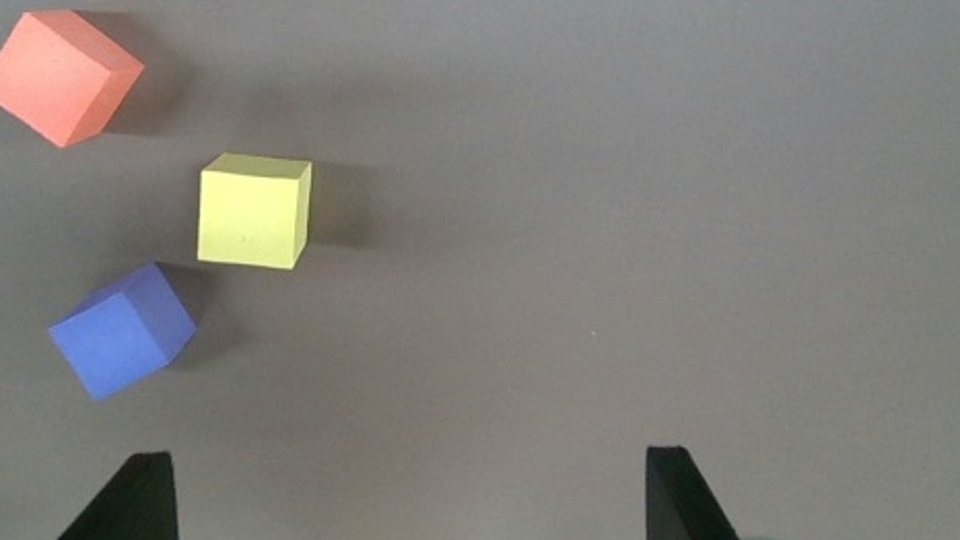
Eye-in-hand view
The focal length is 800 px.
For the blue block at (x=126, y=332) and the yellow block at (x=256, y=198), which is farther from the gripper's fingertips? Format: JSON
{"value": "blue block"}
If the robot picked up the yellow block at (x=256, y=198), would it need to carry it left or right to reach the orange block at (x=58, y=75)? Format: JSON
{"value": "left"}
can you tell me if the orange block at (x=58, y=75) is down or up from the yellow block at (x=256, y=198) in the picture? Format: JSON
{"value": "up"}
